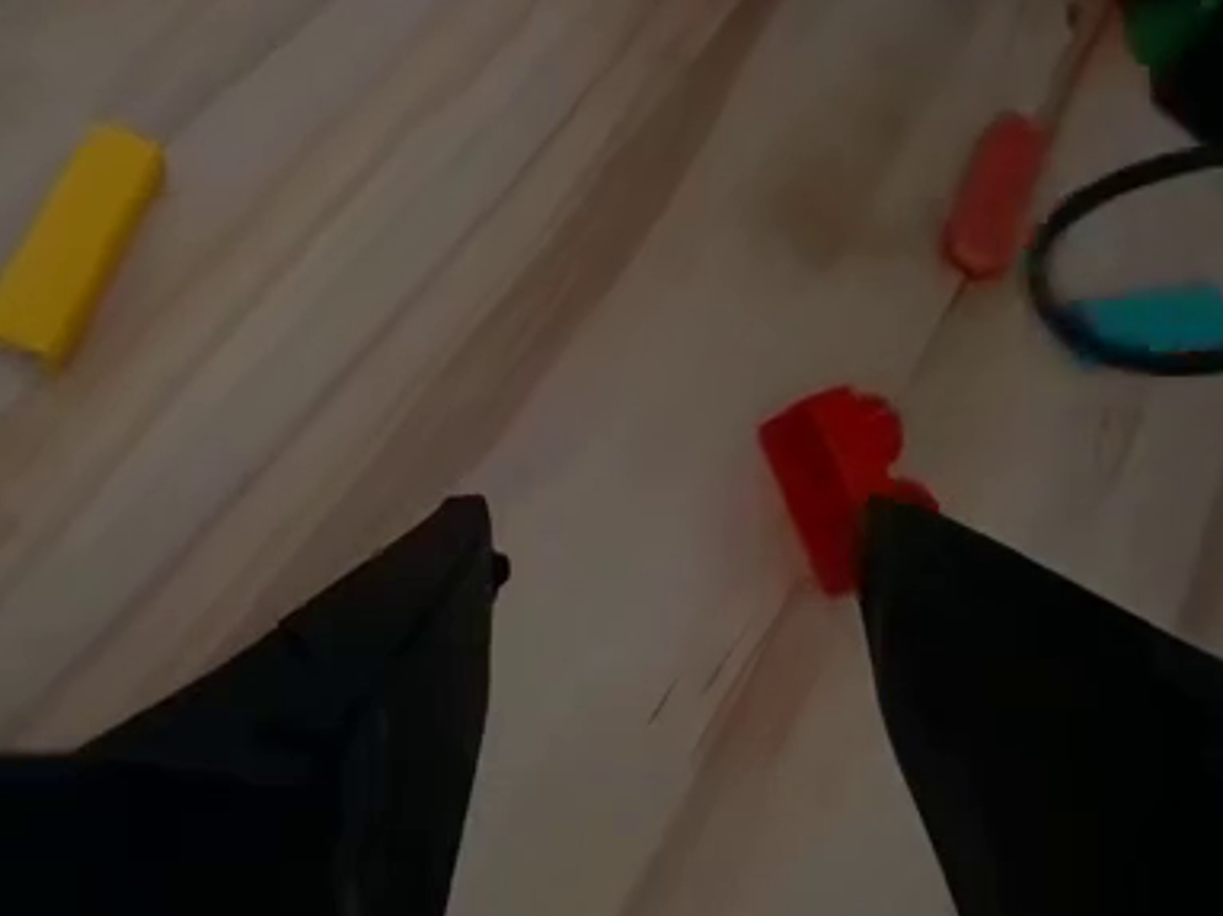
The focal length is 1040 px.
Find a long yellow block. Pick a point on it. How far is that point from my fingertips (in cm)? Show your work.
Where the fingertips would meet: pixel (690, 553), depth ≈ 11.0 cm
Long yellow block: pixel (30, 317), depth ≈ 29.5 cm
Forward = object depth - fingertip depth = 29.5 - 11.0 = 18.5 cm
Right of the fingertips ≈ -17.2 cm
Down from the fingertips ≈ -3.5 cm
Straight-line distance = √(forward² + right² + down²) = √(18.5² + (-17.2)² + (-3.5)²) = 25.5 cm
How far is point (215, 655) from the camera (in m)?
0.292
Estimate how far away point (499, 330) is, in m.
0.349
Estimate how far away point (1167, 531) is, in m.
0.399
